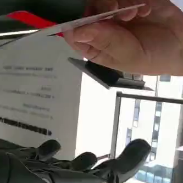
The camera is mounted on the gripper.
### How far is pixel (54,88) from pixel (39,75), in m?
Around 0.35 metres.

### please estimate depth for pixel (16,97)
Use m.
3.77 metres from the camera.

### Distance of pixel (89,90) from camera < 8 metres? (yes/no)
yes

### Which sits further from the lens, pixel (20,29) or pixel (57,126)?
Farther: pixel (20,29)

